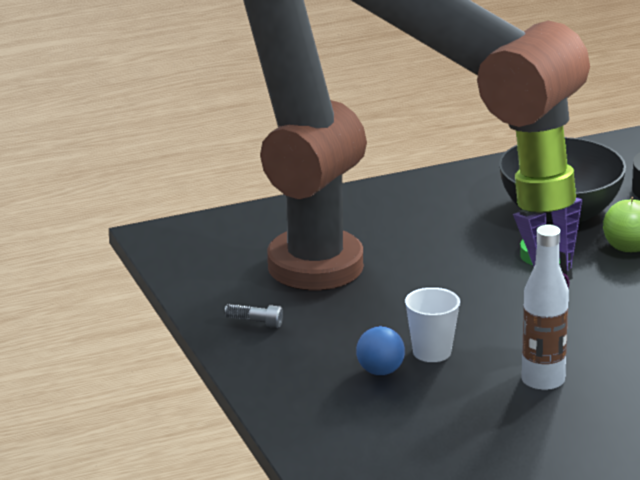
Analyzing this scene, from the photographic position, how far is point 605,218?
3.738 m

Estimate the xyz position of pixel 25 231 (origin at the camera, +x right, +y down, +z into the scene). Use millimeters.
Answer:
(-672, -19, 5690)

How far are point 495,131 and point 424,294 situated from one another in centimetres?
265.5

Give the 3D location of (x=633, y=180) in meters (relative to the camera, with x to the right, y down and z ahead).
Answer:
(0.492, -0.093, 3.912)

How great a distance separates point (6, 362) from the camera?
17.011ft

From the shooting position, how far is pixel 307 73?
11.660 feet

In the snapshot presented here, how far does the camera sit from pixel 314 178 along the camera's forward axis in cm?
356.8

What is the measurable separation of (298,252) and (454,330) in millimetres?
313

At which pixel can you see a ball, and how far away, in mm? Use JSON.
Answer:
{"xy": [380, 350], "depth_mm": 3411}

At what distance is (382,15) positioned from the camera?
342.0 cm

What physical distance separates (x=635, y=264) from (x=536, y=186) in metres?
0.394

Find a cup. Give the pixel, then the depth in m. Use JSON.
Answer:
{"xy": [432, 322], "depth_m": 3.439}

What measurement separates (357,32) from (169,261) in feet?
9.784

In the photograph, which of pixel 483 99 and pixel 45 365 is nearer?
pixel 483 99

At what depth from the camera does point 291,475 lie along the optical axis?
3237 millimetres

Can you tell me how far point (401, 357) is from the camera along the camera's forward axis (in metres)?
3.429

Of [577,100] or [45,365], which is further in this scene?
[577,100]

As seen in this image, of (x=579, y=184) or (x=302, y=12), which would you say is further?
(x=579, y=184)

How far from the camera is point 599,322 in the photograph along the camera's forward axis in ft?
11.713
